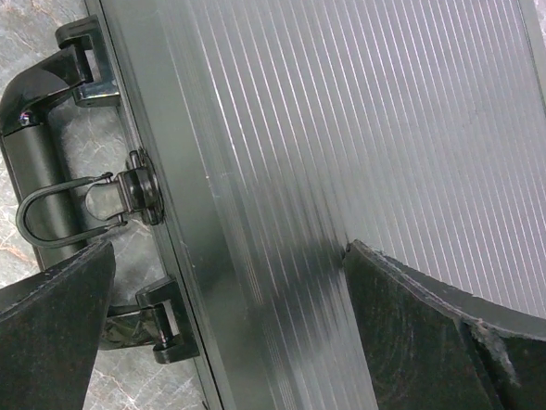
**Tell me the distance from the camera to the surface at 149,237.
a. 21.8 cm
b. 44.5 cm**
a

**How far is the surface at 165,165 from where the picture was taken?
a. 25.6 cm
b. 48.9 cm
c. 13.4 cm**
c

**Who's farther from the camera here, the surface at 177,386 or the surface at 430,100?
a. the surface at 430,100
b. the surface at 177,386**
b

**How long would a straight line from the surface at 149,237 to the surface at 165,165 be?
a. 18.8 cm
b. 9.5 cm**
b

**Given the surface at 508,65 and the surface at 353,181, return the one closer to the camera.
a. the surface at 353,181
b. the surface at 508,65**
a

